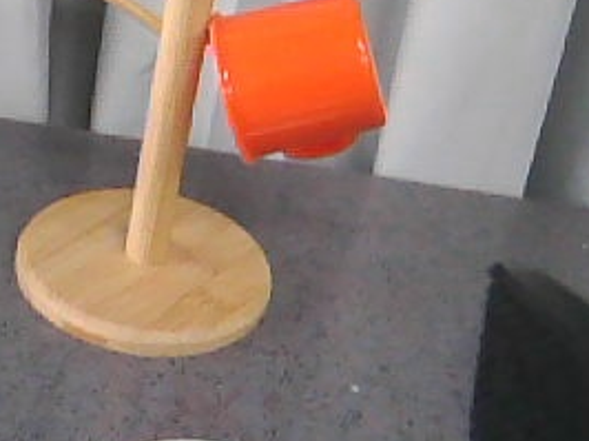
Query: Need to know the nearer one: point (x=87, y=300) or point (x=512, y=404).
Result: Point (x=512, y=404)
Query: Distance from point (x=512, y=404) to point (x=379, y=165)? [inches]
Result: 23.7 inches
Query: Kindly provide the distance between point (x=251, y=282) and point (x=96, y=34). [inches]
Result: 8.6 inches
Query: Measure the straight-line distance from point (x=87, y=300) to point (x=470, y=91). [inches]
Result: 11.1 inches
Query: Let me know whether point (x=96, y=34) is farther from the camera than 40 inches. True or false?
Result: False
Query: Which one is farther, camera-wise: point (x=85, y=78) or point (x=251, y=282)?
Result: Point (x=85, y=78)
